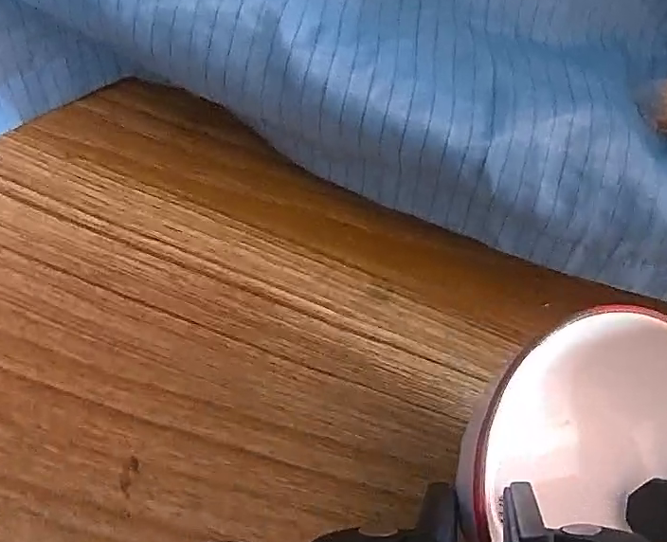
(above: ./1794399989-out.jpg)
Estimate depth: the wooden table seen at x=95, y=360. 17.4cm.
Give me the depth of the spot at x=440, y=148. 17.6cm.
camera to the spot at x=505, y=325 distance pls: 22.6cm.
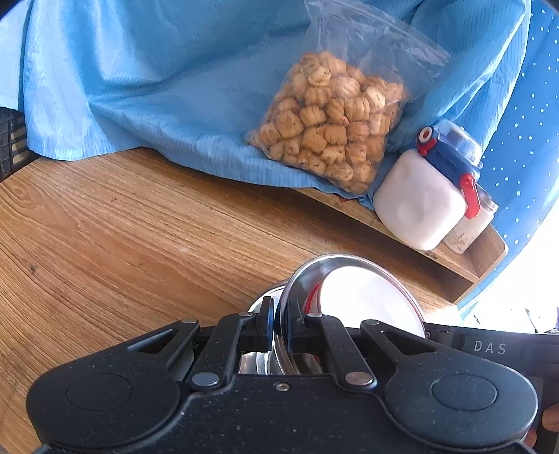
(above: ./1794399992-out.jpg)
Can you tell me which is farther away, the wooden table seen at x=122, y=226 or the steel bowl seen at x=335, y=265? The wooden table.
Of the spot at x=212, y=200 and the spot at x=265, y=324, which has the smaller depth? The spot at x=265, y=324.
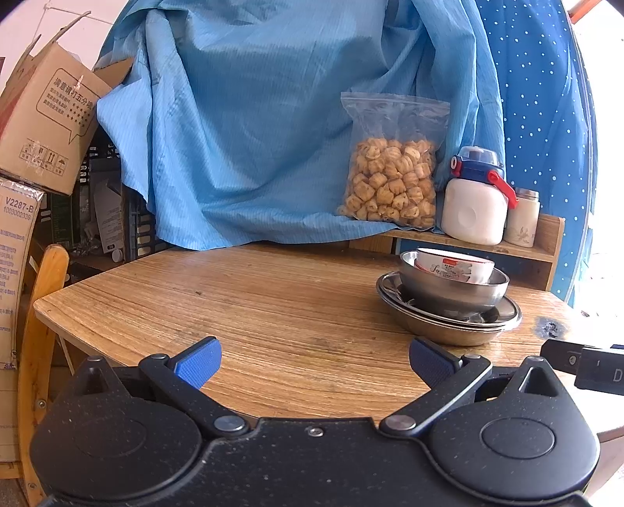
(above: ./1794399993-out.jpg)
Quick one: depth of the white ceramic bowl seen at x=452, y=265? 25.2cm.
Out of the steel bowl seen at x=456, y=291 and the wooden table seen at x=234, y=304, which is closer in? The steel bowl.
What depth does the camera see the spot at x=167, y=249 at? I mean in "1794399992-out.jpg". 23.8cm.
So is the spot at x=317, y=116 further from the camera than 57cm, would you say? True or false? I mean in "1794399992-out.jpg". False.
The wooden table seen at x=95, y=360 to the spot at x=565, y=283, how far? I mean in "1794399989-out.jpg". 16.2cm.
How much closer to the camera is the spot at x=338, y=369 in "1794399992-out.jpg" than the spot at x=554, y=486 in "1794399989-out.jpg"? 9.7cm.
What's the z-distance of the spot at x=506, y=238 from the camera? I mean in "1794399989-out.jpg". 20.1cm.
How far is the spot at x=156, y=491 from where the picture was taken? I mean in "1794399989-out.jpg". 16.0cm.
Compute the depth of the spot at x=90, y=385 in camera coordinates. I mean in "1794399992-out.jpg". 4.6cm.
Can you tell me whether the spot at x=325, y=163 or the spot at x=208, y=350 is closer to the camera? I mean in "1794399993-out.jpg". The spot at x=208, y=350.
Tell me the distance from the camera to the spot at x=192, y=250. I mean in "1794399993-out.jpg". 47.1cm.
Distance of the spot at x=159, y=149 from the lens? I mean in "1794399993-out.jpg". 38.1cm.
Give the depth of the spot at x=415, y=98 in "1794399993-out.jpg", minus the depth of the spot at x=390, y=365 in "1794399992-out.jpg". 38.6cm.
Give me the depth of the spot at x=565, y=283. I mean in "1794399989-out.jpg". 24.6cm.
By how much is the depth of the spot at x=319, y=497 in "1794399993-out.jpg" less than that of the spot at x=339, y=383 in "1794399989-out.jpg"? 15.4cm.
